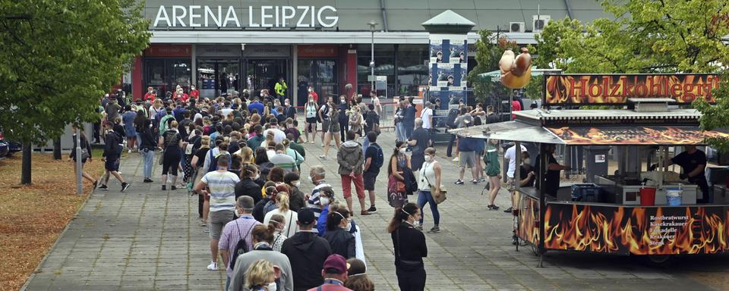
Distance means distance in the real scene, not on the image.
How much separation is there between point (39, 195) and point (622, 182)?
12.4 metres

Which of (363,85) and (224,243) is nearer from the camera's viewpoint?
(224,243)

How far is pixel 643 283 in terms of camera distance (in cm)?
1396

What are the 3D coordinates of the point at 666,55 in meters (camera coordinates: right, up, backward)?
(6.26, 1.87, -21.78)

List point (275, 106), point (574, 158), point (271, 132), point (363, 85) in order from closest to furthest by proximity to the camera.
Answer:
point (271, 132), point (574, 158), point (275, 106), point (363, 85)

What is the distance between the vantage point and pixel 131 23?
22.3 metres

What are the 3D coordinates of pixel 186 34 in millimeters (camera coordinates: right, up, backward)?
(-8293, 5181, -48906)

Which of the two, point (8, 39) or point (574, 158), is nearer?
point (8, 39)

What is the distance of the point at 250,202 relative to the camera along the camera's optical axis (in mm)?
11305

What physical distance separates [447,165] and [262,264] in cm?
2052

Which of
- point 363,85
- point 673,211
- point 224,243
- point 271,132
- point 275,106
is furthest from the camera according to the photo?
point 363,85

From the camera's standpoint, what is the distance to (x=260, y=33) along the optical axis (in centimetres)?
4931

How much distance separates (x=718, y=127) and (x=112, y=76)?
400 inches

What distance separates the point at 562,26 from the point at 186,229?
518 inches

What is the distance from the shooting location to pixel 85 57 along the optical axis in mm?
15758

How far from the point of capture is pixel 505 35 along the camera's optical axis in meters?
46.1

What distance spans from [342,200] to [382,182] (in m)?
3.48

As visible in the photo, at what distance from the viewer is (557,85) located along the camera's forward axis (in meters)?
15.1

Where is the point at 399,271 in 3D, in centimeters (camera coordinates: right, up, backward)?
(36, -130, -1078)

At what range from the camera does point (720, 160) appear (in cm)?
1725

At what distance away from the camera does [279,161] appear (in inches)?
685

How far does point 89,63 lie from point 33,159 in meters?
14.0

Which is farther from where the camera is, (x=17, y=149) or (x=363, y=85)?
(x=363, y=85)
